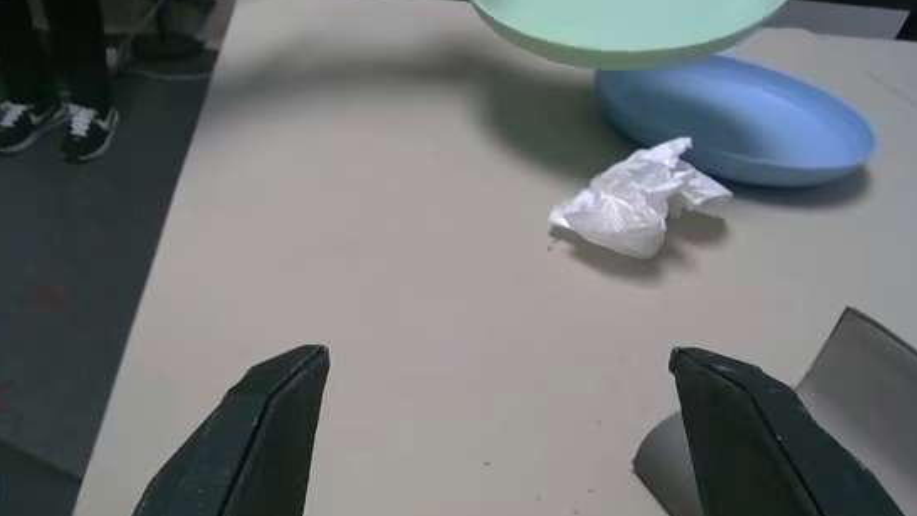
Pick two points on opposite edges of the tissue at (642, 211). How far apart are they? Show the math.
Physical span: about 4.5 cm
Endpoints: (614, 165), (661, 240)
Apparent span = sqrt((661 - 614)^2 + (240 - 165)^2) = 89 px
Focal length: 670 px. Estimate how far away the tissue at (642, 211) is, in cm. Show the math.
Depth = focal length * physical span / apparent span = 670 * 4.5 / 89 = 33.9 cm
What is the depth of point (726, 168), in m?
0.388
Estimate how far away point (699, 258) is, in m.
0.339
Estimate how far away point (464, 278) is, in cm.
29.9
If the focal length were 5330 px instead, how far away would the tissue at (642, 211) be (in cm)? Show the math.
Depth = focal length * physical span / apparent span = 5330 * 4.5 / 89 = 269.5 cm
